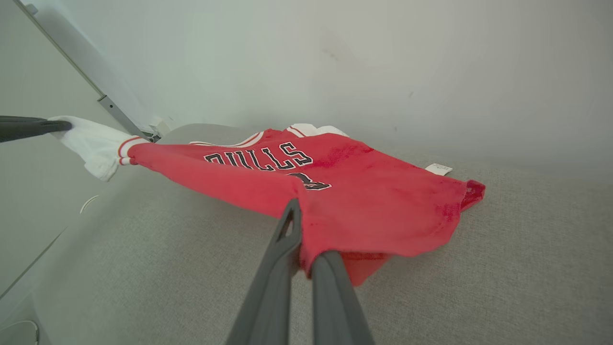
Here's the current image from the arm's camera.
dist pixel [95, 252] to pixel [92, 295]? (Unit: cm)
8.0
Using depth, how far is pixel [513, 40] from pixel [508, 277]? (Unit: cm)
32.2
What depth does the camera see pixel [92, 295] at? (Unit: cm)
33.2
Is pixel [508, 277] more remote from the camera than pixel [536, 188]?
No
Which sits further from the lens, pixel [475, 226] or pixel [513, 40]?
pixel [513, 40]
